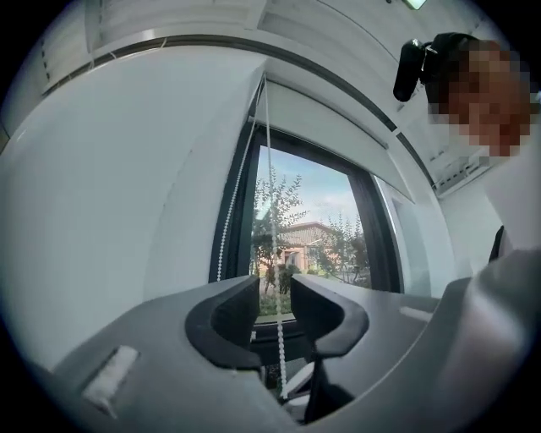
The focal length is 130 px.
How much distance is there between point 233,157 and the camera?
0.358 metres

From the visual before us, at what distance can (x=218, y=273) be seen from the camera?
0.779 ft

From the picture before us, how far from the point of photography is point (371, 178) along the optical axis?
62.5cm

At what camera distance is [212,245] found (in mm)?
256

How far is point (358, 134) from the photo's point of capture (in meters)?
0.897

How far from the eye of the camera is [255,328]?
0.248 meters
